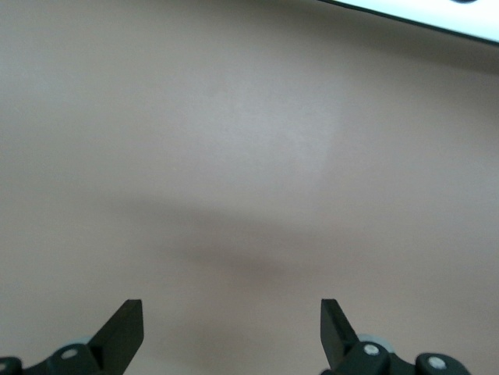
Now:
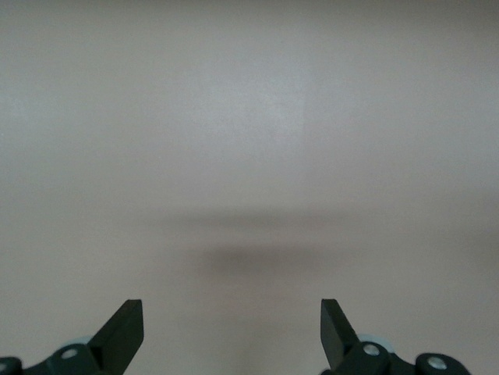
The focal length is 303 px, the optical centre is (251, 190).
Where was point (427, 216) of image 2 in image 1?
[420, 281]
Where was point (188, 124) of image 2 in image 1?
[212, 146]
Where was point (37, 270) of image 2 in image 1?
[19, 259]
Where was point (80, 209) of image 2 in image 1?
[82, 206]
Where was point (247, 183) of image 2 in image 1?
[258, 215]
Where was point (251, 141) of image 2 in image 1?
[270, 176]
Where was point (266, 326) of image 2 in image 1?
[245, 358]
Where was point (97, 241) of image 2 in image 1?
[92, 242]
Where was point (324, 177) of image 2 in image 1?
[333, 225]
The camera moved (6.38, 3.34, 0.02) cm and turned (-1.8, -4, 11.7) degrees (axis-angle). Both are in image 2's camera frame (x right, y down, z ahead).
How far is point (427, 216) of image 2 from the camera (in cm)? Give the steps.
Same point in image 1: (420, 281)
Lens distortion: small
Without the rotation = (420, 281) rotated by (1.8, 4, -11.7) degrees = (462, 235)
Shift in x = 462 - 427 = 35 px
Pixels from centre = 462 - 251 = 211 px
Depth = (focal length * move right - pixels from centre * move ahead) / shift = (303 * 6.38 - 211 * 0.02) / 35 = (1933.14 - 4.22) / 35 = 1928.92 / 35 = 55.1 cm
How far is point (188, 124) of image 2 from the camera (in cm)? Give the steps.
Same point in image 1: (212, 146)
Lens distortion: small
Without the rotation = (212, 146) rotated by (1.8, 4, -11.7) degrees = (224, 143)
Shift in x = 224 - 188 = 36 px
Pixels from centre = 224 - 251 = -27 px
Depth = (focal length * move right - pixels from centre * move ahead) / shift = (303 * 6.38 - (-27) * 0.02) / 36 = (1933.14 - (-0.54)) / 36 = 1933.68 / 36 = 53.7 cm
